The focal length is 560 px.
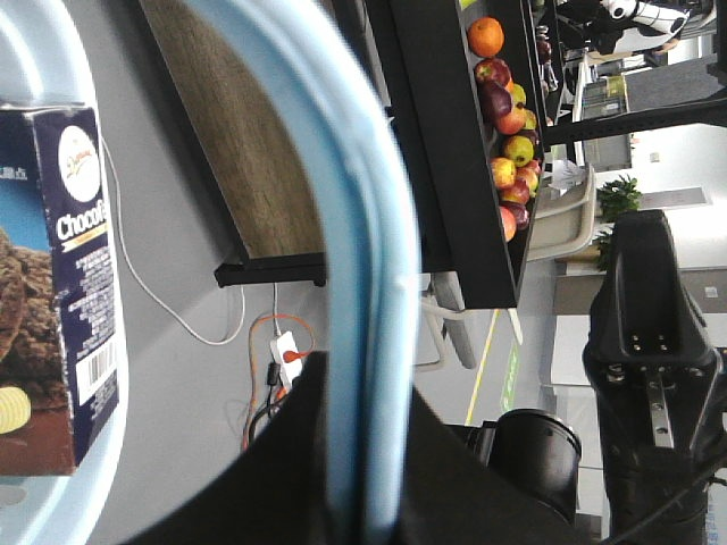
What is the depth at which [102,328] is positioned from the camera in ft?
0.643

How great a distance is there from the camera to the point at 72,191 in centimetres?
17.6

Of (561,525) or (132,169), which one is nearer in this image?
(561,525)

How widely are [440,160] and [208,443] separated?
2.966ft

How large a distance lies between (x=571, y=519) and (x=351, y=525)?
0.375 meters

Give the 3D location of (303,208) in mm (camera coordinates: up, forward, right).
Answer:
(91, 1272, -106)

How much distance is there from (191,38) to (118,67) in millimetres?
196

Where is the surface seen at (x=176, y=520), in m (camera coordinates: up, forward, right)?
(-0.030, 0.061, -0.019)

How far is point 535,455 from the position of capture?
38.3 centimetres

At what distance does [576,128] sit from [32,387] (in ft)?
5.443

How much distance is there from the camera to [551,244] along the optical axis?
1603 millimetres

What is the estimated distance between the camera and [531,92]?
1.529 metres

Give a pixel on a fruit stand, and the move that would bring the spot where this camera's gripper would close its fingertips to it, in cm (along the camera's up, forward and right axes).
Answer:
[506, 125], offset (30.9, 115.6, 35.3)

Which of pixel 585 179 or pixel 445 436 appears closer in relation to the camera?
pixel 445 436

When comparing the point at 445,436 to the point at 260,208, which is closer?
the point at 445,436

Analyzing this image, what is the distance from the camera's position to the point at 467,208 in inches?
40.87

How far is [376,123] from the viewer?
0.070 metres

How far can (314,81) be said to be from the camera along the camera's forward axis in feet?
0.224
